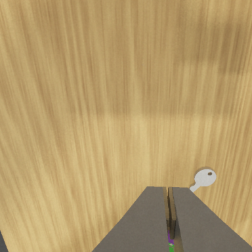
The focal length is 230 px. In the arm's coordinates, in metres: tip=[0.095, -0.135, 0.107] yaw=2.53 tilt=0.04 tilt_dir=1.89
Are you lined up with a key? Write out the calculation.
Key: at (203, 178)
Where the gripper would land: (155, 120)
Gap right in the image ≈ 0.045 m
Gap up in the image ≈ -0.053 m
Image right, in the arm's axes = (cos(yaw), sin(yaw)) = (cos(2.53), sin(2.53)) = (-0.819, 0.574)
Image up, in the arm's axes = (-sin(yaw), cos(yaw)) = (-0.574, -0.819)
Move = gap right · image right + gap up · image up = 0.045 · (-0.819, 0.574) + (-0.053) · (-0.574, -0.819) = (-0.006, 0.069) m
Target = tip + move = (0.095, -0.135) + (-0.006, 0.069) = (0.089, -0.066) m
Length of the move = √((-0.006)² + 0.069²) = 0.069 m
Lined up (within 0.02 m)? 0.069 ≥ 0.02, so no
